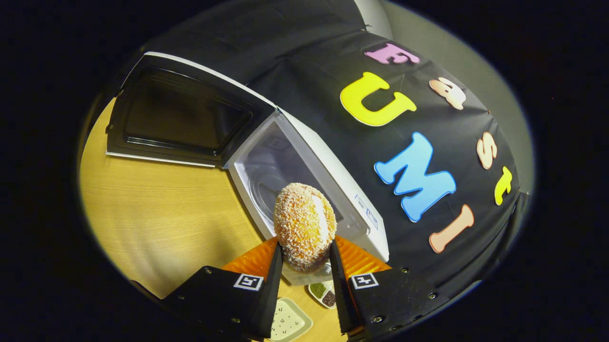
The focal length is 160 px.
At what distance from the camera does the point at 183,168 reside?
25.3 cm

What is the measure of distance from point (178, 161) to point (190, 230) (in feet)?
0.514

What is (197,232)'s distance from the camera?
20.7 centimetres

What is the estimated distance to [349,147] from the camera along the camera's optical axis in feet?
2.117

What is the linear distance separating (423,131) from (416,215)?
1.482 feet

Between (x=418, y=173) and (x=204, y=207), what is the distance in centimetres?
78.3

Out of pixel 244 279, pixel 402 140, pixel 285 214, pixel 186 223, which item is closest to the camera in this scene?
pixel 244 279

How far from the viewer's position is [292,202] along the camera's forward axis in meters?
0.129

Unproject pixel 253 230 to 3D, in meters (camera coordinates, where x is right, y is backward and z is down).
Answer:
(-0.122, -0.323, 0.148)

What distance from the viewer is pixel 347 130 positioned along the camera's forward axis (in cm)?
64.0

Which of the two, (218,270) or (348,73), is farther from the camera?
(348,73)

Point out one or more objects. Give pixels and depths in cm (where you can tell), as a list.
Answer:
- round sesame-crusted bun (304, 225): 11.8 cm
- wooden table (157, 218)
- black cloth wall (304, 85): 63.1 cm
- microwave (333, 190): 25.2 cm
- pale speckled plate (291, 323)

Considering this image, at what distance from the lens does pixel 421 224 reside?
0.559 meters

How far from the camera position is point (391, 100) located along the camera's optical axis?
56.1 centimetres

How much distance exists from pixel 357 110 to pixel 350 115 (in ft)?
0.150

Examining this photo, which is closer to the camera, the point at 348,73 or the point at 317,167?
the point at 317,167

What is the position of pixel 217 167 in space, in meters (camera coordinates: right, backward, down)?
(-0.222, -0.342, -0.021)

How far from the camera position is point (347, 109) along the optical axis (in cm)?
62.5
